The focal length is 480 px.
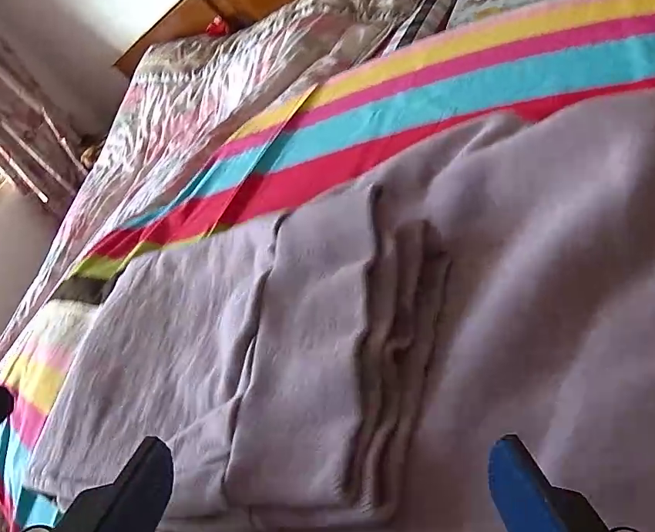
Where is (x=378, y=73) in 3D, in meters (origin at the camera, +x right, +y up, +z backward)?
(0.051, 0.198, -0.458)

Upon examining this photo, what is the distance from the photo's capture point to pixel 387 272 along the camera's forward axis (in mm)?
198

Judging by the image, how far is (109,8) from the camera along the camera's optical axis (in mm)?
1851

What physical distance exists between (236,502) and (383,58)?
458 millimetres

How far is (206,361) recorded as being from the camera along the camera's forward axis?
251 millimetres

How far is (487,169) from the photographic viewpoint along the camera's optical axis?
0.208 meters

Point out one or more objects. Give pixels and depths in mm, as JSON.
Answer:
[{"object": "pants", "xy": [302, 364], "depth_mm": 192}]

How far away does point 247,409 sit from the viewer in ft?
0.632

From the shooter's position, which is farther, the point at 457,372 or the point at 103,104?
the point at 103,104

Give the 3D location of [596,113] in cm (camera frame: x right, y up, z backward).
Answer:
(11.5, 6.9, -17.6)

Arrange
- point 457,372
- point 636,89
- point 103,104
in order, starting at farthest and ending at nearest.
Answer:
point 103,104 → point 636,89 → point 457,372

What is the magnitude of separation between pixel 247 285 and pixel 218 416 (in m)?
0.077

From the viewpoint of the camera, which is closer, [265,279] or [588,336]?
[588,336]

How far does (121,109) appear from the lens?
180.3cm

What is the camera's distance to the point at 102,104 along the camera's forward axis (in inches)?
95.37

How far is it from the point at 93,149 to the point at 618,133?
7.592 feet

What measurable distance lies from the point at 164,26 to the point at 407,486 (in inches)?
83.98

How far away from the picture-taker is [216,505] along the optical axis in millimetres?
175
